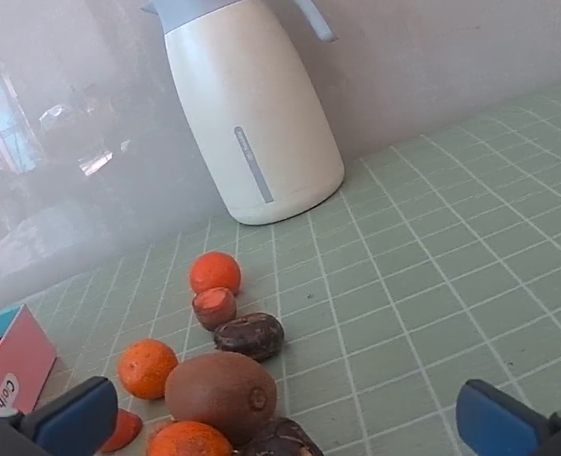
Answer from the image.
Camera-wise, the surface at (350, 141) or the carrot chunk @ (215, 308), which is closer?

carrot chunk @ (215, 308)

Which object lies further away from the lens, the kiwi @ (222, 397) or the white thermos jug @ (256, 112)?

white thermos jug

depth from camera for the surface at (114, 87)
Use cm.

57.7

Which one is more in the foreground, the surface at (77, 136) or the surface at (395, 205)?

surface at (395, 205)

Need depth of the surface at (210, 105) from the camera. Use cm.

47.2

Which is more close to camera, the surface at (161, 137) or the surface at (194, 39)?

surface at (194, 39)

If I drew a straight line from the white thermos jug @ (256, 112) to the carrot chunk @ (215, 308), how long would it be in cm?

19.6

